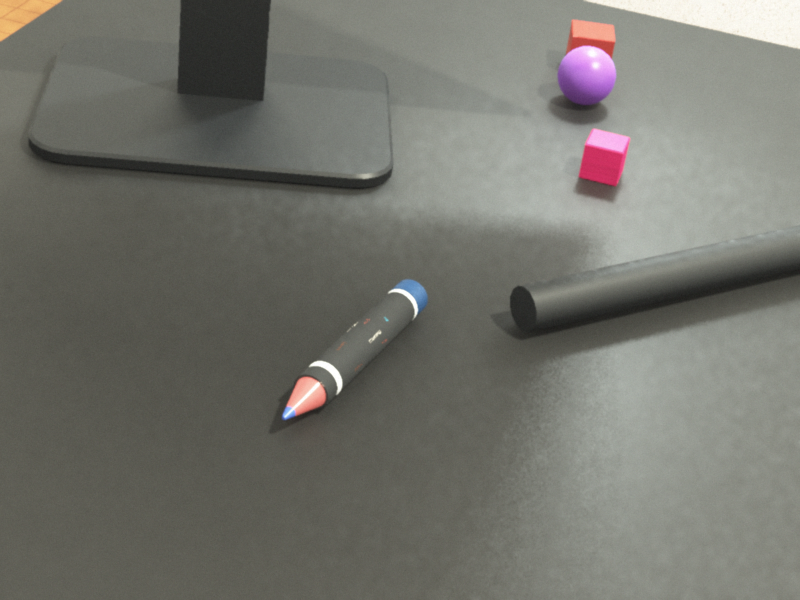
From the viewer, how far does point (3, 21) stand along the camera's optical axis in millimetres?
2802

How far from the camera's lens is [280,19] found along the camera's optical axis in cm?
110.4

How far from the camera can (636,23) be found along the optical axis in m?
1.179

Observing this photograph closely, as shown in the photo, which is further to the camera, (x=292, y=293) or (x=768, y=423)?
(x=292, y=293)

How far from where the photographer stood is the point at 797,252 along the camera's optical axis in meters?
0.859

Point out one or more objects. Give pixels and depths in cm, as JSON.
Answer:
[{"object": "ball", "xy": [586, 75], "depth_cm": 101.3}, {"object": "marker", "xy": [356, 348], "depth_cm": 73.0}]

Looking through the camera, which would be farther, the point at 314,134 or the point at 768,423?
the point at 314,134

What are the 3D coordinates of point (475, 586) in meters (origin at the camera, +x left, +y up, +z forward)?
(-0.031, -0.119, 0.625)

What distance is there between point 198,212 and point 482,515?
28.5 centimetres

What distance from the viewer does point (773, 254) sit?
2.791 feet

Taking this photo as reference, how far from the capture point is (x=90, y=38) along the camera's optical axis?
1.014m

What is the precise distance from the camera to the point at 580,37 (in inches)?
41.86

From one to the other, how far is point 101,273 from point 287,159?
0.158 meters

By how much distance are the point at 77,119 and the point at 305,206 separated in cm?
15.6

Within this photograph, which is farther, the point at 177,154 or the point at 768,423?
the point at 177,154

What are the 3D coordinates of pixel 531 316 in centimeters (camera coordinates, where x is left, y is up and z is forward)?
(-6.8, -0.9, 77.9)

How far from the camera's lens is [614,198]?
929mm

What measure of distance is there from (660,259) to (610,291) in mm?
43
